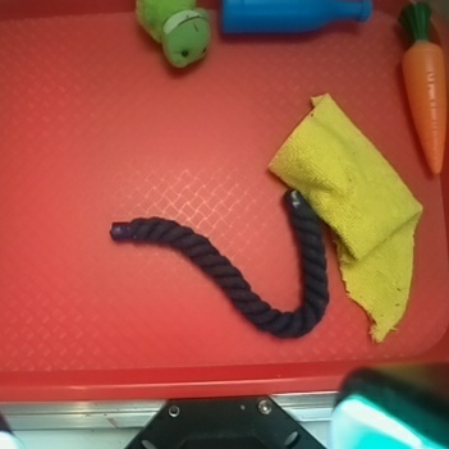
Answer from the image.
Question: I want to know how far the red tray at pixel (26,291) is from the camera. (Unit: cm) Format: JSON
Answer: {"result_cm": 28.9}

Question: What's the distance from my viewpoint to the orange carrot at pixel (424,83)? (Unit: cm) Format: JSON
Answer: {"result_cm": 28.0}

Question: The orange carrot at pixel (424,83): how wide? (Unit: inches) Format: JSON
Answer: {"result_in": 1.0}

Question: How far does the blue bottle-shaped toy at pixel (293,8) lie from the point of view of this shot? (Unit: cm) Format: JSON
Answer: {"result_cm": 28.1}

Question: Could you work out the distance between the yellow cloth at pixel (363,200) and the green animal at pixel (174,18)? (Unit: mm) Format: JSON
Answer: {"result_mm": 173}

